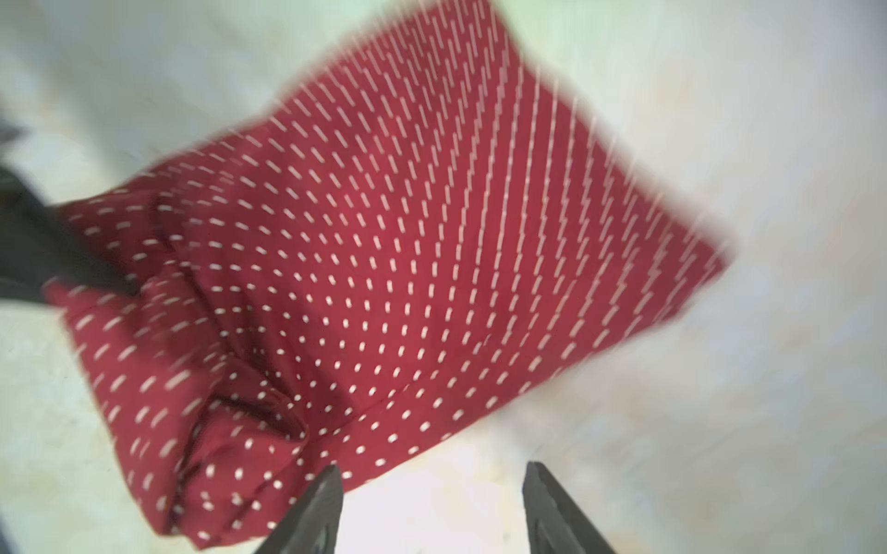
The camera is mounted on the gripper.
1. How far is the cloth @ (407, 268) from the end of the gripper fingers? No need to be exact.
11 centimeters
